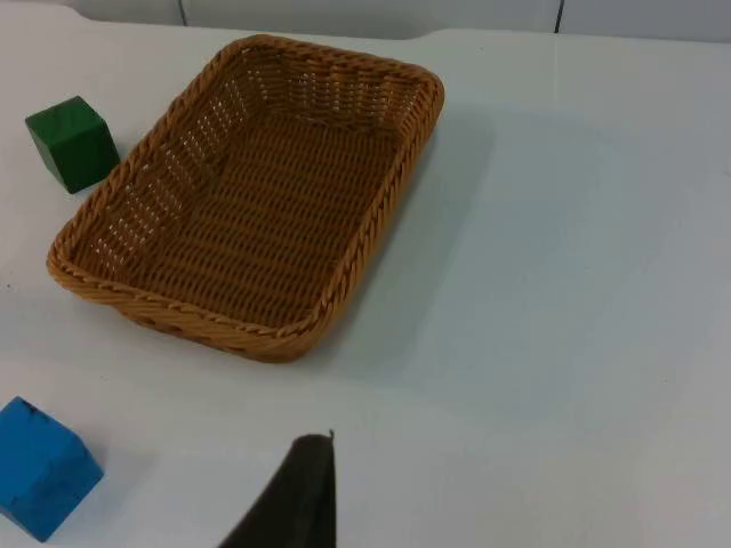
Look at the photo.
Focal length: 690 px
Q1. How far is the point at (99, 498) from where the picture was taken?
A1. 40.8 centimeters

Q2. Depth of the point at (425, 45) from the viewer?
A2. 70.6 centimeters

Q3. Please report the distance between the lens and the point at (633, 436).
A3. 42.6 centimeters

